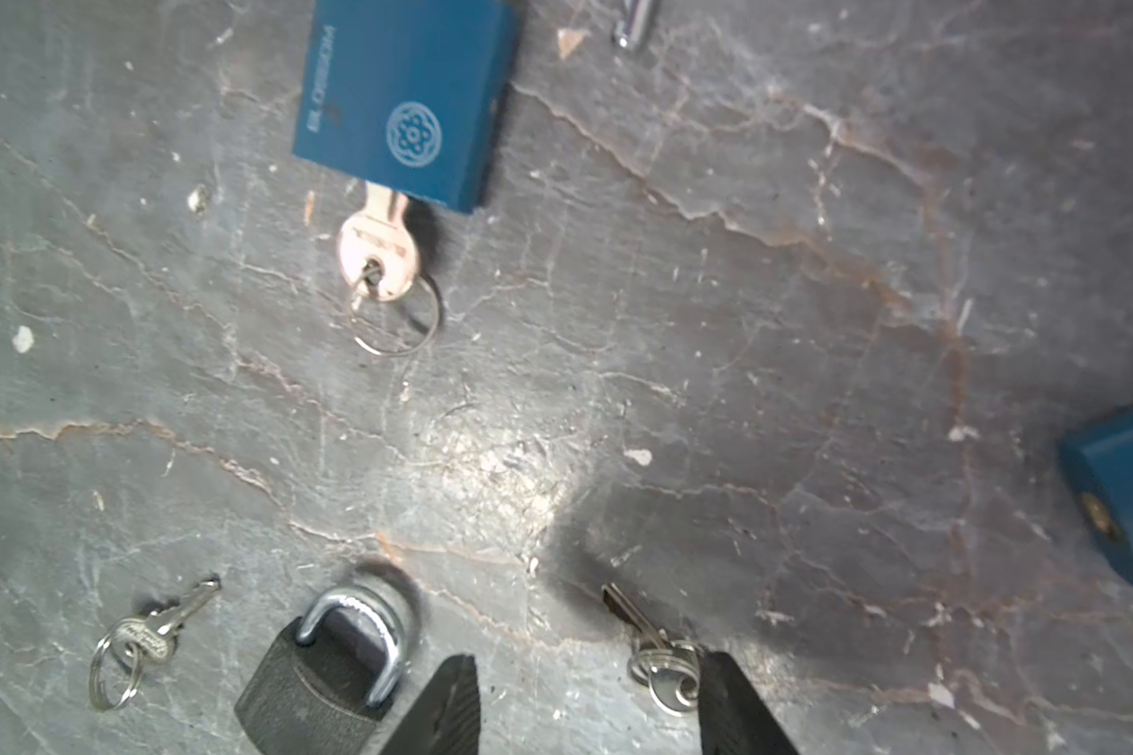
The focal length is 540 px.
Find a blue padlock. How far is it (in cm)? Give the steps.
Position in the image: (414, 37)
Edges: (309, 54), (504, 84)
Apparent size = √((504 - 309)² + (84 - 54)²) = 197 px
Actual size ≈ 3.7 cm
Depth = focal length · actual size / apparent size = 540 · 3.7 / 197 = 10.1 cm
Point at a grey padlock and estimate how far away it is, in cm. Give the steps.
Position in the image: (312, 705)
Edges: (274, 640), (384, 713)
Apparent size = √((384 - 274)² + (713 - 640)²) = 132 px
Actual size ≈ 3.1 cm
Depth = focal length · actual size / apparent size = 540 · 3.1 / 132 = 12.7 cm
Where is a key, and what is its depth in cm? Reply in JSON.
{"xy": [376, 246], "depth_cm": 10.9}
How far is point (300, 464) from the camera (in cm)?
13.2
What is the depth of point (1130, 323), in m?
0.087
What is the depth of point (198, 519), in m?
0.143
